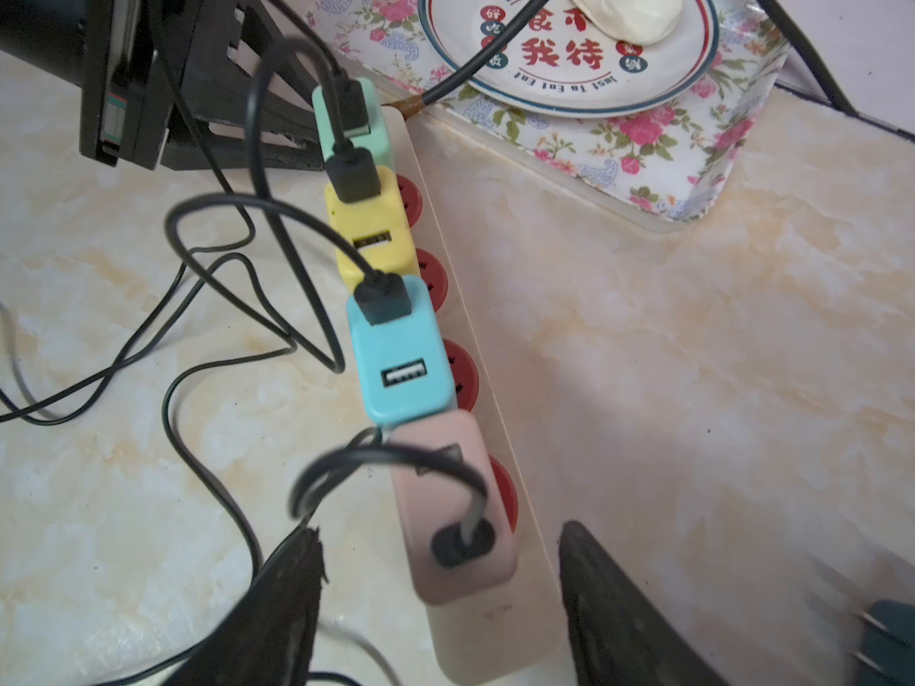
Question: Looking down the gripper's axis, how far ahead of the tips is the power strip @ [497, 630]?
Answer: approximately 1.0 cm

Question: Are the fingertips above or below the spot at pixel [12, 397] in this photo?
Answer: below

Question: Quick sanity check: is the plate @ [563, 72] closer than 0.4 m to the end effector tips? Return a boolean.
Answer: true

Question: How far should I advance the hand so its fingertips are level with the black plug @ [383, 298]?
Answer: approximately 3.4 cm

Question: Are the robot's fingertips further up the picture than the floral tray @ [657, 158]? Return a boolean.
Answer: false

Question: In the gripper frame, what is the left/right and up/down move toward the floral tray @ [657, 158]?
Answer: right by 13.5 cm / up by 7.0 cm

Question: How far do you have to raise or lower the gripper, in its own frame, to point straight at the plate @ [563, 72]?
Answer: up by 11.8 cm

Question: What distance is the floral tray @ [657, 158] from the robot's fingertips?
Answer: approximately 25.1 cm

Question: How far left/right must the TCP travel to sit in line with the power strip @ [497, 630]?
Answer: right by 1.8 cm

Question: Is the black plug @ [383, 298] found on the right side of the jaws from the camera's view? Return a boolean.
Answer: false

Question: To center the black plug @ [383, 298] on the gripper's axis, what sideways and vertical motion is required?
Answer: left by 1.6 cm / up by 4.8 cm

